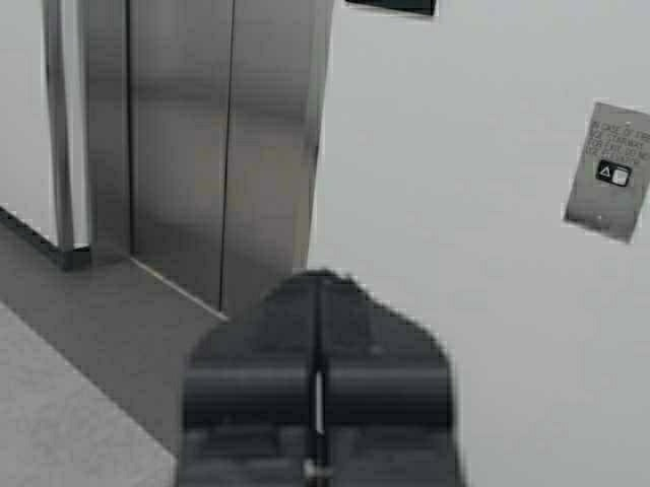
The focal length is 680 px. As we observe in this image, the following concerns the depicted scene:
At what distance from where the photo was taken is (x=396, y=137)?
131.4 cm

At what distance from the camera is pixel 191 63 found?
6.751 feet

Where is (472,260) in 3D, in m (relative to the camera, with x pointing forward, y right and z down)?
(1.267, 0.275, 0.001)

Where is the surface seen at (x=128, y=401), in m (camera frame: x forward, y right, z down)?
(1.863, -0.550, 0.395)

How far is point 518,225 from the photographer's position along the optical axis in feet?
3.891

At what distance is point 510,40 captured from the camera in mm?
1115

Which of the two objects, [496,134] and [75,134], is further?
[75,134]

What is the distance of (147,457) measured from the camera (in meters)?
1.677

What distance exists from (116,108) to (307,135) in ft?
3.632

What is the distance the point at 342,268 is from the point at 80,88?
1259 mm

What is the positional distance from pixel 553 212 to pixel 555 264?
0.299 feet

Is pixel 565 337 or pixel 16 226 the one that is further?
pixel 16 226

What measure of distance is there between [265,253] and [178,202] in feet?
1.443

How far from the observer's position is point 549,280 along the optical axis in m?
1.172

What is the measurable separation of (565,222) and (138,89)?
1.630 meters

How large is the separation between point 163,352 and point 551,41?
147.4cm

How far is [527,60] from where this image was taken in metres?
1.104

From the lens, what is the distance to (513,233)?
1.197 m

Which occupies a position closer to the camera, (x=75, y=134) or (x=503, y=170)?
(x=503, y=170)

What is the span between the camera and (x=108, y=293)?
235.7 cm

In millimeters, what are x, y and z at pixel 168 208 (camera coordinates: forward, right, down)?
(2340, -553, -179)
